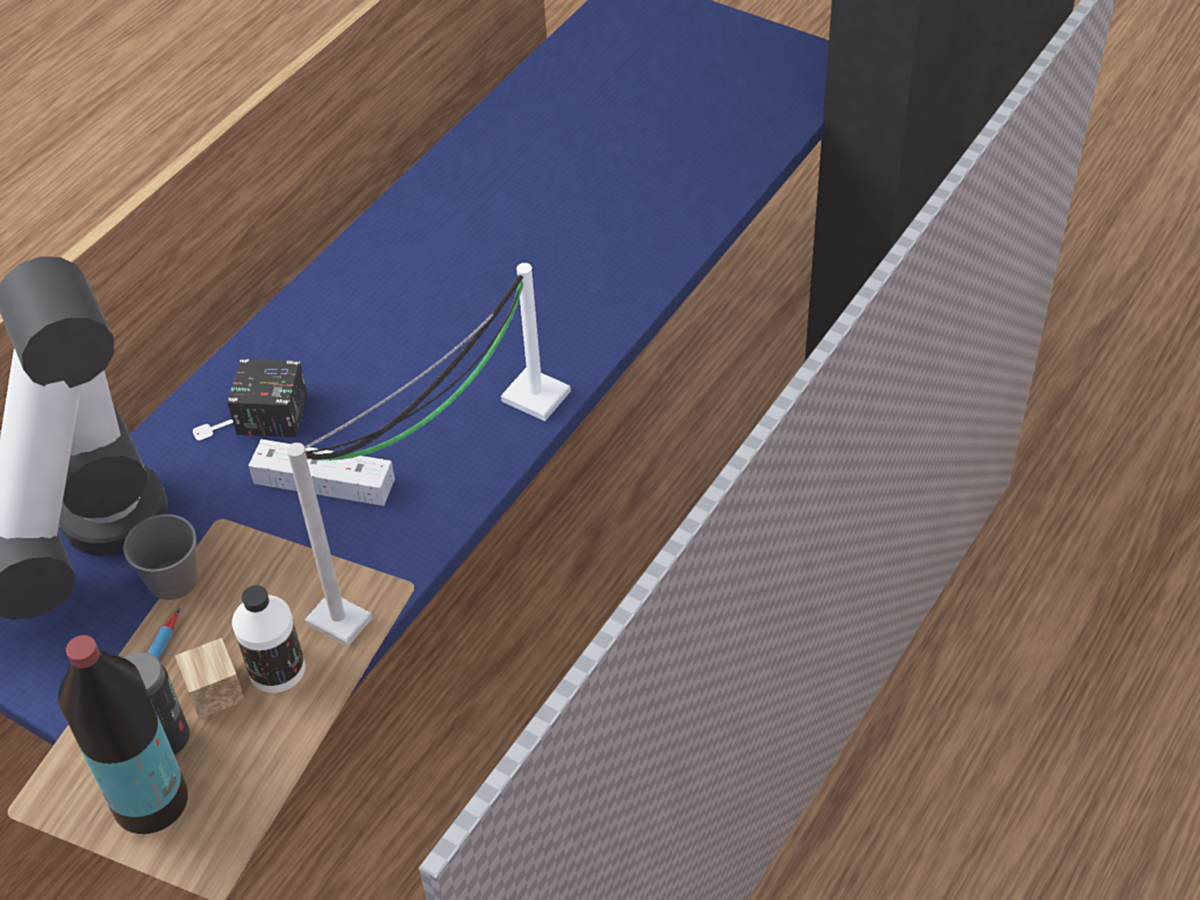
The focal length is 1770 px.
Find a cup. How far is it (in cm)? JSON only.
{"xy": [164, 555], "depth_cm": 226.2}
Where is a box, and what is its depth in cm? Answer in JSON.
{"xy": [267, 398], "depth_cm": 236.7}
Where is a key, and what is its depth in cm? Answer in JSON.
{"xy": [207, 430], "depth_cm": 241.8}
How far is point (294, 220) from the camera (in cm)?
286.8
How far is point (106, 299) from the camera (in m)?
2.547
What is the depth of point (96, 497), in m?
2.210
